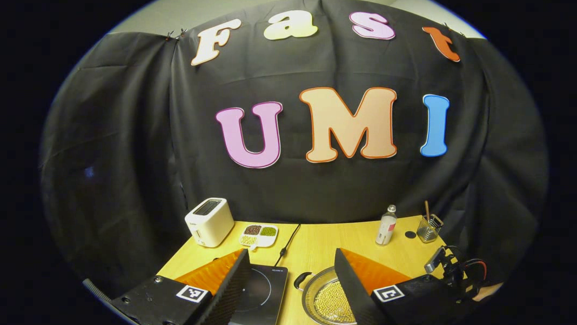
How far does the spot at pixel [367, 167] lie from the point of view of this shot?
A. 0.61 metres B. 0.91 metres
A. 0.61 metres

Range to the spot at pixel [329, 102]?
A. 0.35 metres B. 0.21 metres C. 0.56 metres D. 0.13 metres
C. 0.56 metres

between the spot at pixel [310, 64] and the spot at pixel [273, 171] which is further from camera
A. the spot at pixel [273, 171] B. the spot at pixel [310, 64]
A. the spot at pixel [273, 171]

